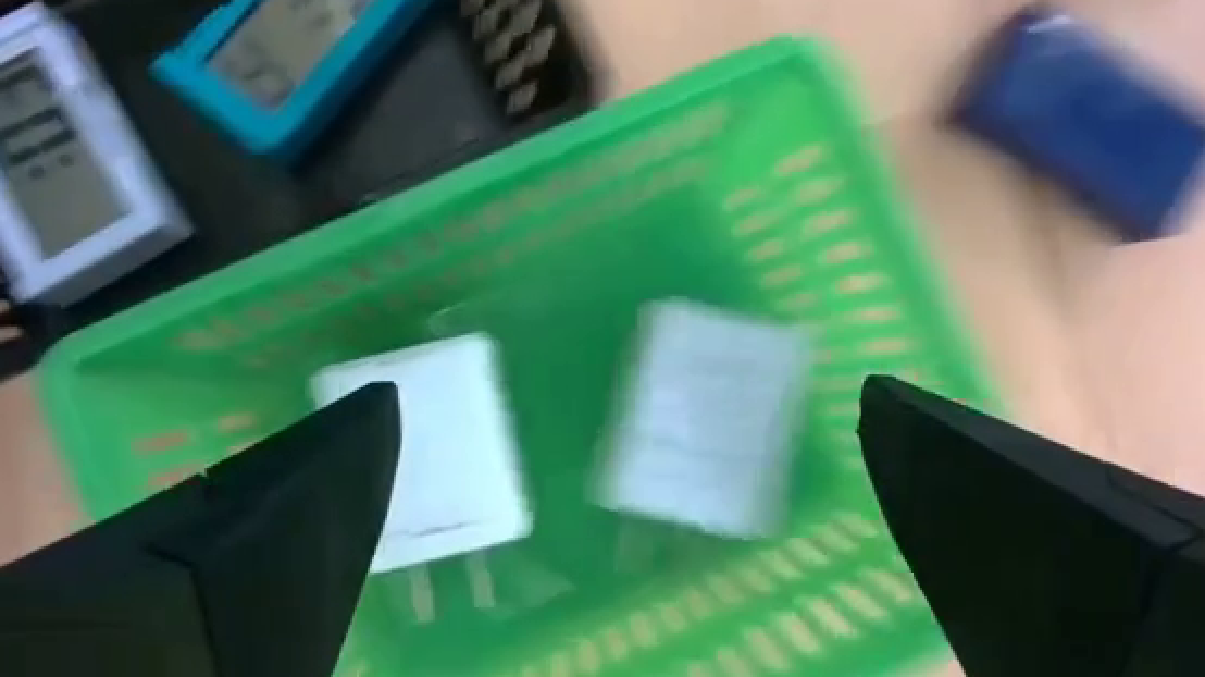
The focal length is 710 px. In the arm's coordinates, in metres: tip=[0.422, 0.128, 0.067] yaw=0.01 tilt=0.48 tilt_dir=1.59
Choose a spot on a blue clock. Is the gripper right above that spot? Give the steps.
Blue clock: at (270, 64)
Where the gripper would land: (628, 409)
Gap right in the image ≈ -0.085 m
Gap up in the image ≈ 0.082 m
Image right, in the arm's axes = (cos(yaw), sin(yaw)) = (cos(0.01), sin(0.01)) = (1.000, 0.010)
Image up, in the arm's axes = (-sin(yaw), cos(yaw)) = (-0.010, 1.000)
Move = gap right × image right + gap up × image up = -0.085 × (1.000, 0.010) + 0.082 × (-0.010, 1.000) = (-0.086, 0.081) m
Target = tip + move = (0.422, 0.128) + (-0.086, 0.081) = (0.336, 0.209) m
Distance to move = √((-0.086)² + 0.081²) = 0.118 m
Lined up (within 0.02 m)? 0.118 ≥ 0.02, so no
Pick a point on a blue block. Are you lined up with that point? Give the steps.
Blue block: at (1064, 103)
Where the gripper would land: (628, 409)
Gap right in the image ≈ 0.113 m
Gap up in the image ≈ 0.076 m
Image right, in the arm's axes = (cos(yaw), sin(yaw)) = (cos(0.01), sin(0.01)) = (1.000, 0.010)
Image up, in the arm's axes = (-sin(yaw), cos(yaw)) = (-0.010, 1.000)
Move = gap right × image right + gap up × image up = 0.113 × (1.000, 0.010) + 0.076 × (-0.010, 1.000) = (0.112, 0.077) m
Target = tip + move = (0.422, 0.128) + (0.112, 0.077) = (0.534, 0.205) m
Distance to move = √(0.112² + 0.077²) = 0.136 m
Lined up (within 0.02 m)? 0.136 ≥ 0.02, so no
